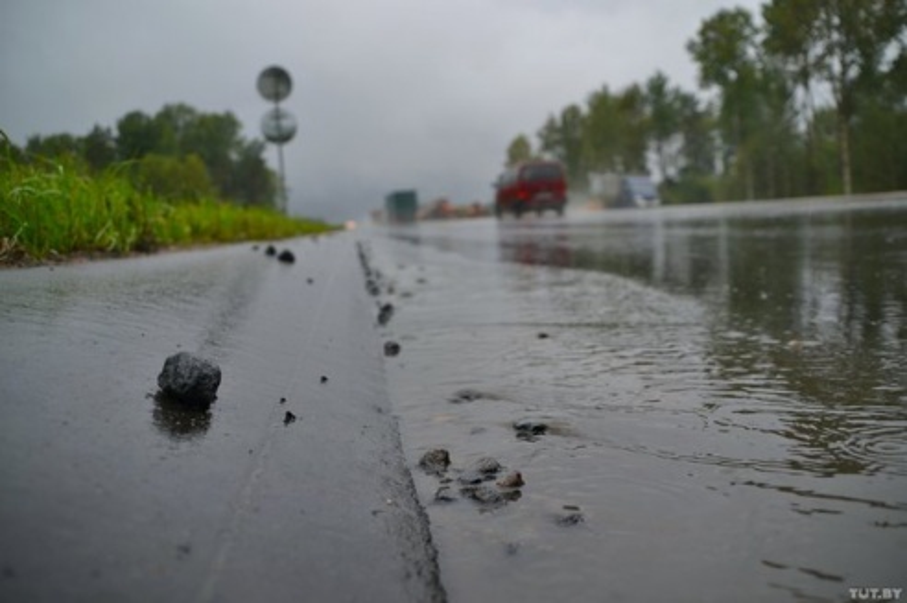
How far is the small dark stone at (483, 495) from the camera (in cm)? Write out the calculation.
Opposite edges: (461, 493), (504, 493)
Real size ≈ 8.3 cm
Size in pixels = 504 − 461 = 43 px
Focal length ≈ 740 px
Depth = focal length × real size ÷ size in pixels = 740 × 8.3 ÷ 43 = 142.8 cm
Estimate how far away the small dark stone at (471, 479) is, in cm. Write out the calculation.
Opposite edges: (457, 479), (488, 479)
Real size ≈ 6.5 cm
Size in pixels = 488 − 457 = 31 px
Depth = focal length × real size ÷ size in pixels = 740 × 6.5 ÷ 31 = 155.2 cm
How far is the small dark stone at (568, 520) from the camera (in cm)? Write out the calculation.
Opposite edges: (556, 521), (584, 517)
Real size ≈ 4.9 cm
Size in pixels = √((584 − 556)² + (521 − 517)²) = 28 px
Depth = focal length × real size ÷ size in pixels = 740 × 4.9 ÷ 28 = 129.5 cm
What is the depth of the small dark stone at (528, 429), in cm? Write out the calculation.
Opposite edges: (511, 427), (549, 427)
Real size ≈ 9.2 cm
Size in pixels = 549 − 511 = 38 px
Depth = focal length × real size ÷ size in pixels = 740 × 9.2 ÷ 38 = 179.2 cm
